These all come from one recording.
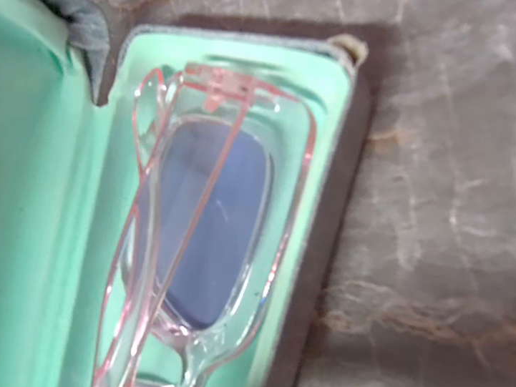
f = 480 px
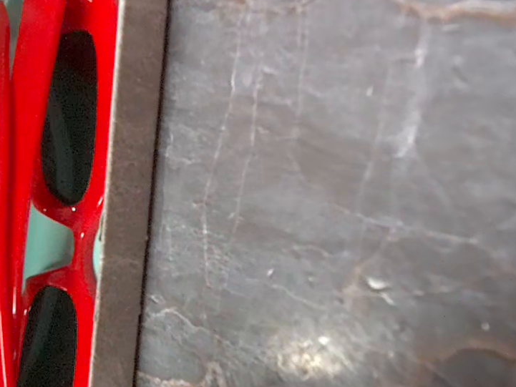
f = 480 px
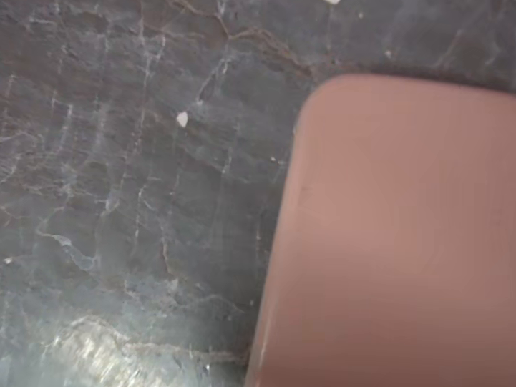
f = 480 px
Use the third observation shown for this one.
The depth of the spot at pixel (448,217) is 5.4 inches.
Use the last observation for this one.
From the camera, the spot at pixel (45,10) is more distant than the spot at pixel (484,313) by 1.8 inches.
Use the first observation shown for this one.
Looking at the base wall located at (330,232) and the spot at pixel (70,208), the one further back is the spot at pixel (70,208).
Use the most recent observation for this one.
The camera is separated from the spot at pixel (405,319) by 5.4 inches.
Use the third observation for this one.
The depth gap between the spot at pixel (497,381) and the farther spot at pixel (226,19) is 1.6 inches.
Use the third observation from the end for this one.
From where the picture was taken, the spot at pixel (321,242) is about 4.4 inches away.
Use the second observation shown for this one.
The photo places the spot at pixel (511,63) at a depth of 3.5 inches.
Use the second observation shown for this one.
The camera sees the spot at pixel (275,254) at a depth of 4.4 inches.
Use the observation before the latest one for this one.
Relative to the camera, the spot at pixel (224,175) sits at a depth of 4.8 inches.
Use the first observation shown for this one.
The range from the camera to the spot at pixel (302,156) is 4.6 inches.
